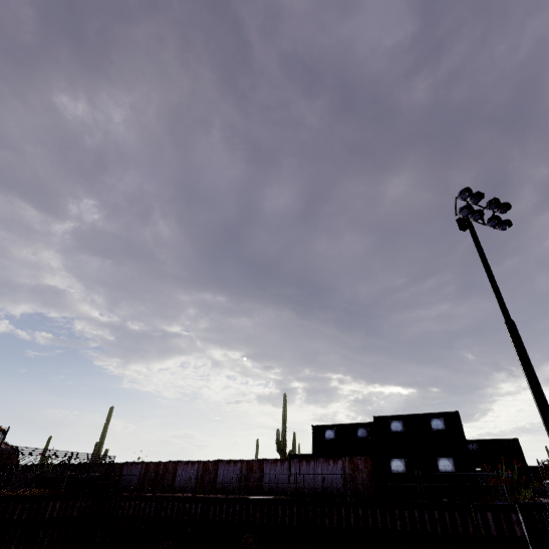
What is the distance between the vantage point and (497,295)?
476 inches

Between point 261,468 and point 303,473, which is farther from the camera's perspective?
point 261,468

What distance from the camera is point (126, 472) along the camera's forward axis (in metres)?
29.4

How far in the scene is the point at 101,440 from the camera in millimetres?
43575

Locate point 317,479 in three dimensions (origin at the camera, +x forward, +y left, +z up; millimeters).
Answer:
(22124, -3079, -13940)

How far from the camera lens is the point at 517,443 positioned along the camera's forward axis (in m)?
32.8

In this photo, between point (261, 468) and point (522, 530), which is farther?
point (261, 468)

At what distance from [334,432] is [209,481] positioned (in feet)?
35.4

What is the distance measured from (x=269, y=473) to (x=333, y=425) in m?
7.17

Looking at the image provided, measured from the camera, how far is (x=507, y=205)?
45.9 ft

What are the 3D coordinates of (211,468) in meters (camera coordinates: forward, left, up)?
(26.01, 4.82, -15.19)

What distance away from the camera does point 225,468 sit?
25.5 m

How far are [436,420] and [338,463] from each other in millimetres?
7676

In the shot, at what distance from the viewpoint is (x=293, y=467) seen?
23.2 m

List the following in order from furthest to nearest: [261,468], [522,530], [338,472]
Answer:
[261,468] > [338,472] > [522,530]

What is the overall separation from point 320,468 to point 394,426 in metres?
6.31

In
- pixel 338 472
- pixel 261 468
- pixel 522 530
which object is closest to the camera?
pixel 522 530

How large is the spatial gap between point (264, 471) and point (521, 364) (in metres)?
19.7

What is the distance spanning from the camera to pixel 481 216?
43.9ft

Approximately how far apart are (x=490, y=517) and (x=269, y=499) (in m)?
12.3

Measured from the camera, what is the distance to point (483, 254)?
13.1 meters

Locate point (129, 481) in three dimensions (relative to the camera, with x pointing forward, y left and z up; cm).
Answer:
(2877, 1219, -1764)
